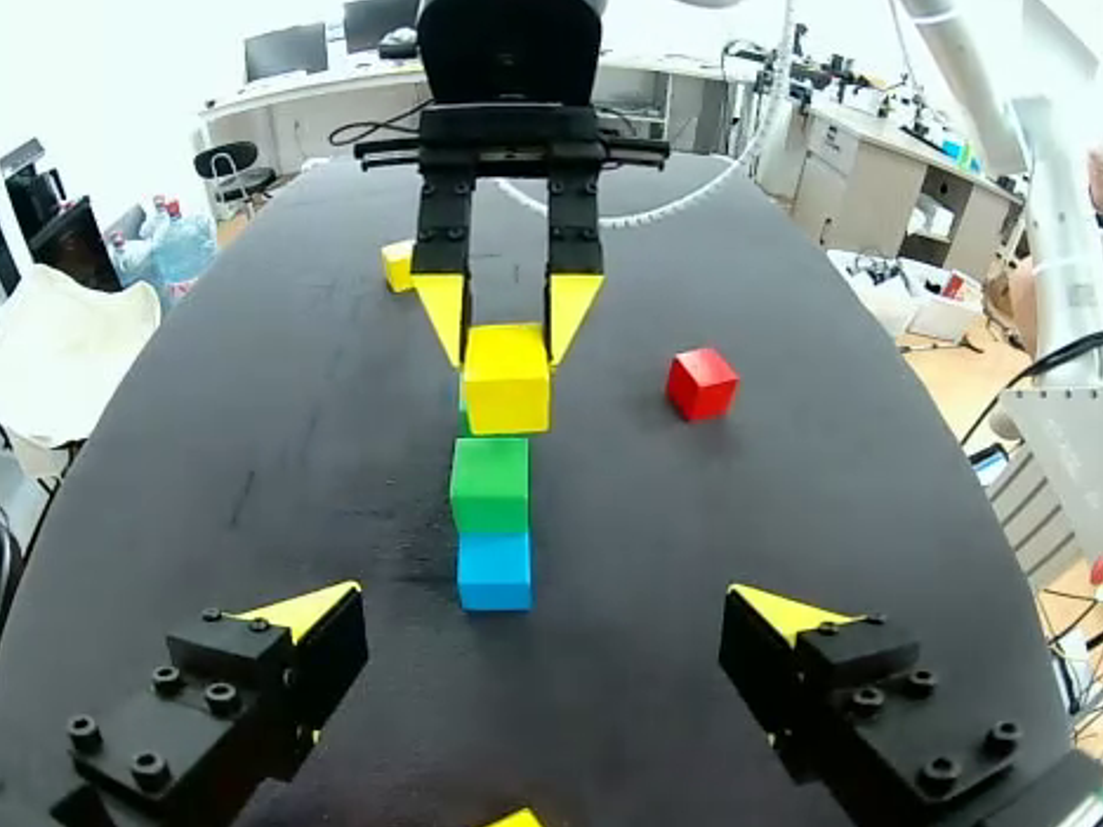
Horizontally in the image, the red cube at <698, 387> is, relative to the yellow cube at <505, 375>, to the right.
Relative to the yellow cube at <505, 375>, the red cube at <698, 387> in camera depth is farther.
camera-frame move from the green cube at <489, 470> to the red cube at <698, 387>: 11.3 centimetres to the right, 3.8 centimetres up and 8.0 centimetres forward
